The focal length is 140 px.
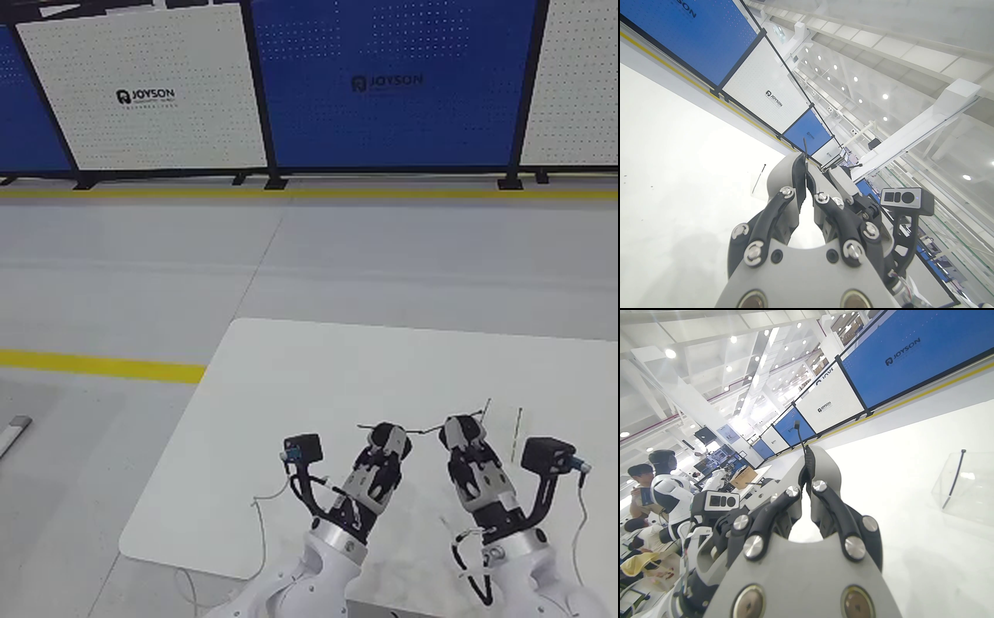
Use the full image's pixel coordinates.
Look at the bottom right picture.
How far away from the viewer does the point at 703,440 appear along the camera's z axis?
478.5cm

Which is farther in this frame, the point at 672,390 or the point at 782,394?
the point at 782,394

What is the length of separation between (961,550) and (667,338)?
6047mm

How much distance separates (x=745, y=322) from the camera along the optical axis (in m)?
4.01

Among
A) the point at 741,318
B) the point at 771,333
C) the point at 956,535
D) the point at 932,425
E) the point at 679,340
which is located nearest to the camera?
the point at 956,535

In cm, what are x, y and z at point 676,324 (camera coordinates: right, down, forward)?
(-351.8, -354.7, 339.7)

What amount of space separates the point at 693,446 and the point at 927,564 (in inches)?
259.17

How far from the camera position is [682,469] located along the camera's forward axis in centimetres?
465.4

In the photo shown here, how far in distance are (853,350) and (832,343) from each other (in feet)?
11.75

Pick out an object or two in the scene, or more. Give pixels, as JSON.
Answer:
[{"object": "black zip tie", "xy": [957, 474]}, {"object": "clear plastic box", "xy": [969, 499]}]

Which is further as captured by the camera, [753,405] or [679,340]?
[753,405]

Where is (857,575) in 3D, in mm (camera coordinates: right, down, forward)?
(19, 47, 51)

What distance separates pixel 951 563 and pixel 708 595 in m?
0.28

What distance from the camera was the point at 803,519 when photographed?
0.40 metres

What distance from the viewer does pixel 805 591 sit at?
48 mm

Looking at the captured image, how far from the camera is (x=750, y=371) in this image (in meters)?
5.29

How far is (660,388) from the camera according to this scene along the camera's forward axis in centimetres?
380.0

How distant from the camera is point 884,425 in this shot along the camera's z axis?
1776 mm
